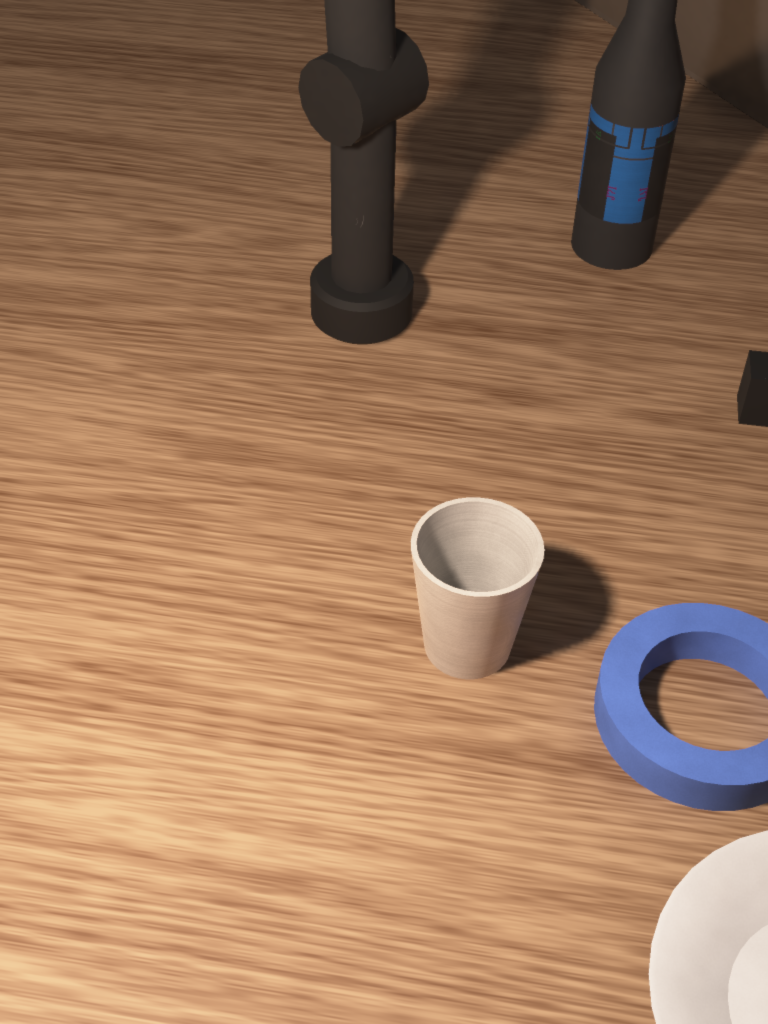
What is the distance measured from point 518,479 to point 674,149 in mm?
405

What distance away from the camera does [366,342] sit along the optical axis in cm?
93.4

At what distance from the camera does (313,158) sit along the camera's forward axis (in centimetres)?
109.6

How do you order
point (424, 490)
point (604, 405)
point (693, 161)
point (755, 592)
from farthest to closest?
point (693, 161), point (604, 405), point (424, 490), point (755, 592)

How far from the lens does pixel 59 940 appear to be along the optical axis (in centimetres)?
64.1

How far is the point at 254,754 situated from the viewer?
71.3cm

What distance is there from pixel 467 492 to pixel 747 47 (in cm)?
48.2

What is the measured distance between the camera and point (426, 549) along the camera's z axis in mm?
729

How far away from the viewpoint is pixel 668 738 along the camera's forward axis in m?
0.696

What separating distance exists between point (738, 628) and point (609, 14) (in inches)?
28.10

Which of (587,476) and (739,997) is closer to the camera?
(739,997)

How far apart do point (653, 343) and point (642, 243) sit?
89 mm

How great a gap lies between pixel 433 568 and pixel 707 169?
0.517 m

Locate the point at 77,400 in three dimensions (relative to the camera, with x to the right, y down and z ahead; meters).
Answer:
(-0.198, -0.072, 0.896)

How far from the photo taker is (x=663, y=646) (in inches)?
29.31

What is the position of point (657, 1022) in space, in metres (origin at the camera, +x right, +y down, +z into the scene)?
(0.119, 0.221, 0.602)

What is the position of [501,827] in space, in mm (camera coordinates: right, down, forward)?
(58, 156, 687)

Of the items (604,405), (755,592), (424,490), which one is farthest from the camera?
(604,405)

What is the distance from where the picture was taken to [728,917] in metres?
0.645

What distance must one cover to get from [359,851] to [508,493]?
0.260 meters

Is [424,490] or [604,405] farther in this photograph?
[604,405]

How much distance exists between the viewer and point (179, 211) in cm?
104.3

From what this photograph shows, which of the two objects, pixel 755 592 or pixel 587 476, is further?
pixel 587 476
